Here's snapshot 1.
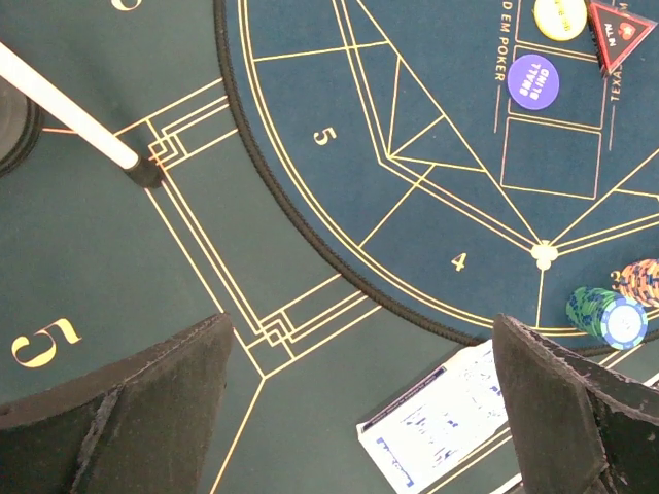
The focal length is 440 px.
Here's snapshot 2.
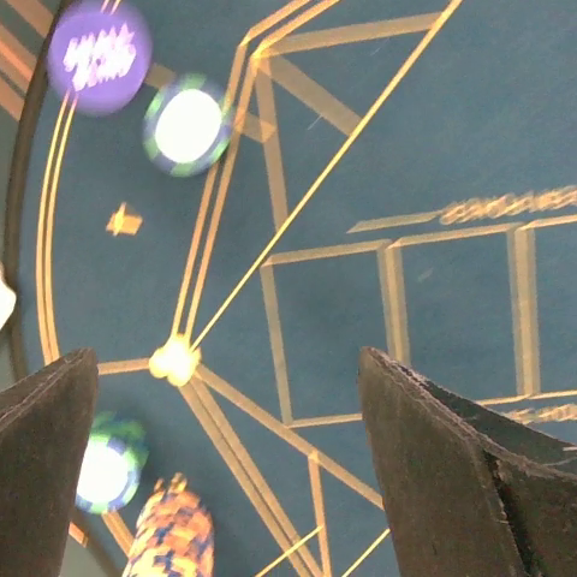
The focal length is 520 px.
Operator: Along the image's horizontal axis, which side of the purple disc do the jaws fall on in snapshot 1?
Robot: left
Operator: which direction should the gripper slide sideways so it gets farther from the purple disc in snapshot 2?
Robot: right
